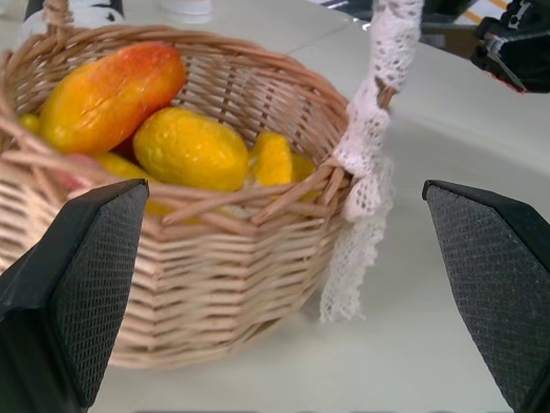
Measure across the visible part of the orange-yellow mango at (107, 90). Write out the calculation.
Real span: about 4.4 cm
Opposite edges: (84, 64), (138, 126)
Apparent span = sqrt((138 - 84)^2 + (126 - 64)^2) = 82 px
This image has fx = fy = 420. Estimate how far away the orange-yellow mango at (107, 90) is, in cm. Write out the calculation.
Depth = focal length * real span / apparent span = 420 * 4.4 / 82 = 22.5 cm
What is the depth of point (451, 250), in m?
0.091
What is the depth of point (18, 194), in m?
0.153
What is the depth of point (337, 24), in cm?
68.1
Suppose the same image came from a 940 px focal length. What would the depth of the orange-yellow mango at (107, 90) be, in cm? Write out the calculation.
Depth = focal length * real span / apparent span = 940 * 4.4 / 82 = 50.4 cm
